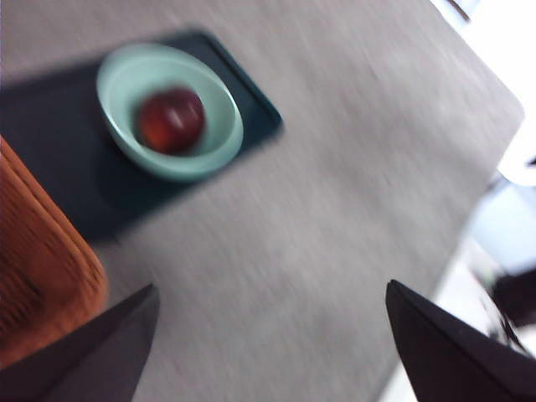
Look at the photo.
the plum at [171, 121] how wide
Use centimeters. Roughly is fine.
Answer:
About 6 cm.
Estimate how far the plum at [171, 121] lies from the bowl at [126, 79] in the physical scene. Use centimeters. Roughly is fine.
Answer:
About 6 cm.
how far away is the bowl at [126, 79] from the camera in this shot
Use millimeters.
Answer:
About 351 mm.
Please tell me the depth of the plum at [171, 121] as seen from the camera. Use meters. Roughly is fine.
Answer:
About 0.34 m.
